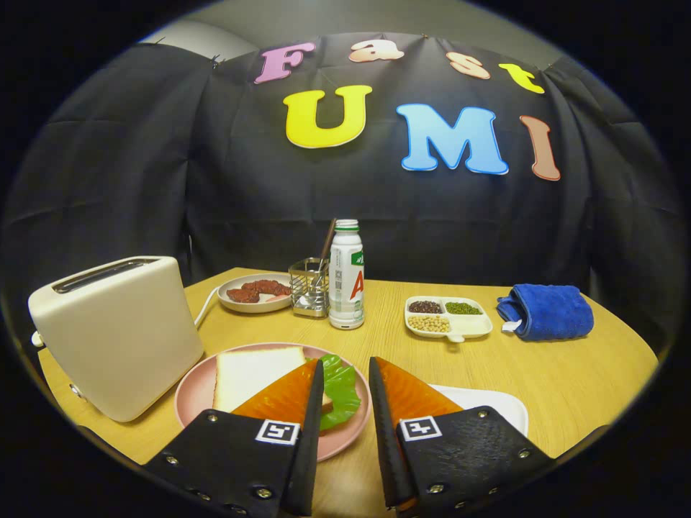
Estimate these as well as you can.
From this vantage point, how far off is the white bottle near (346, 276)? Report lengths in centimetres. Number only.

36.6

How far is the pink plate near (195, 392) from me, looking through this camera? Report lengths in centimetres. Number only.

17.6

If I drew a straight line from the metal holder near (308, 288) to the point at (322, 159), how long would it be? Report lengths in centimetres. Number only.

48.4

